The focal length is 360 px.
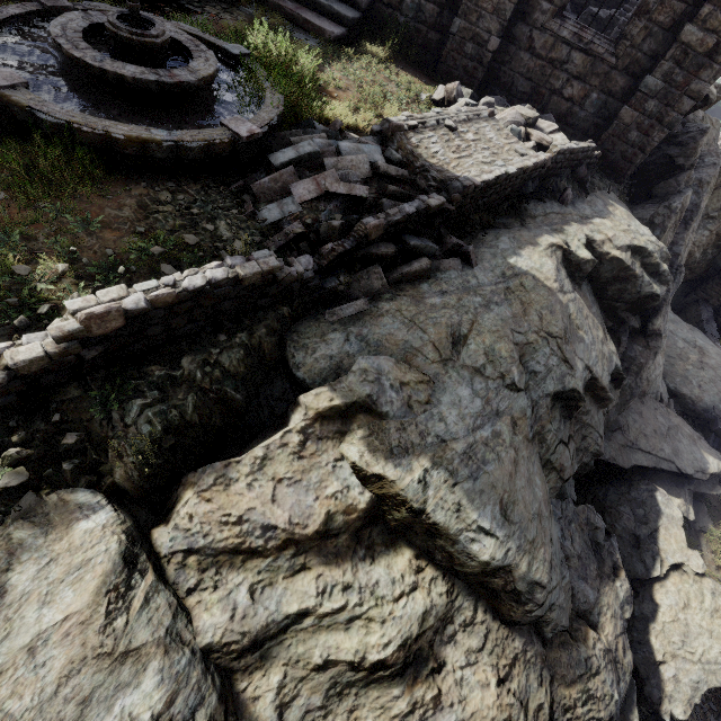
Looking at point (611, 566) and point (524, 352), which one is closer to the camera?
point (524, 352)

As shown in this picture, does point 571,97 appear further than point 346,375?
Yes

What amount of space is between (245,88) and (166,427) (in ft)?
18.3

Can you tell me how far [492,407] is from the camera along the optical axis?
4723 mm

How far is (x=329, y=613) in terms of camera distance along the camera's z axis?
3414mm

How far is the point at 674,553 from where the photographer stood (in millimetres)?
8852

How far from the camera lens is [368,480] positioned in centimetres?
375

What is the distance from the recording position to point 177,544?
10.2 ft

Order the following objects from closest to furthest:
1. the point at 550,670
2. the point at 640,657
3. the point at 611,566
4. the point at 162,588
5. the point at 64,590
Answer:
1. the point at 64,590
2. the point at 162,588
3. the point at 550,670
4. the point at 611,566
5. the point at 640,657

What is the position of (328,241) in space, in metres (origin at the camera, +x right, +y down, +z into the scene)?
(-0.43, -1.60, 4.86)

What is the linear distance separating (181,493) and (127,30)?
19.8 feet

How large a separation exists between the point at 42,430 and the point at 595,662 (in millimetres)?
7197

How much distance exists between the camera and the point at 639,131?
9.48m

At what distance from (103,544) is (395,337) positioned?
356 centimetres

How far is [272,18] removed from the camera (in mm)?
8922

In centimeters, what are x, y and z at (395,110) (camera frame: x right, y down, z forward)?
(80, -560, 809)

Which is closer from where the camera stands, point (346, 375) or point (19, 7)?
point (346, 375)

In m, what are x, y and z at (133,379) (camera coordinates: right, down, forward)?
(-2.12, 0.17, 3.37)

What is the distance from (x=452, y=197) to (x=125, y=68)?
15.9ft

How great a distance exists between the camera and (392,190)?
17.9ft

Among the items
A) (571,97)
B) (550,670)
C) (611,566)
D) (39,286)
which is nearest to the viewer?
(39,286)

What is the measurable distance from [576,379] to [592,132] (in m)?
8.62

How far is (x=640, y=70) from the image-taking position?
29.5ft
